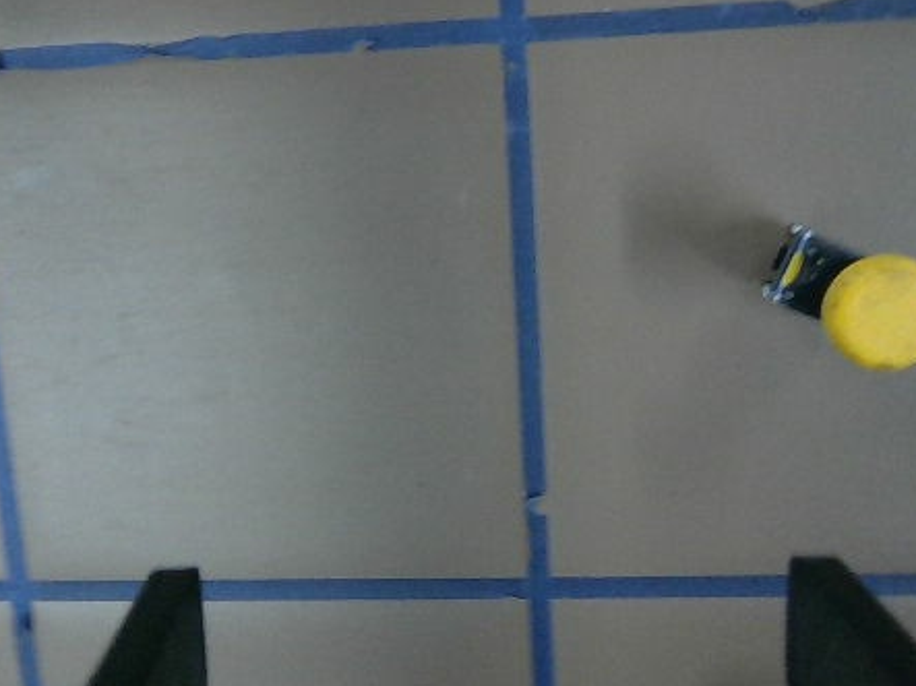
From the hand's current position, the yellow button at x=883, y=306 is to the right.
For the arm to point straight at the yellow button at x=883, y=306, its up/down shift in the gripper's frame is 2 centimeters up.
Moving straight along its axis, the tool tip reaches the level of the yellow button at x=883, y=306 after 16 centimeters.
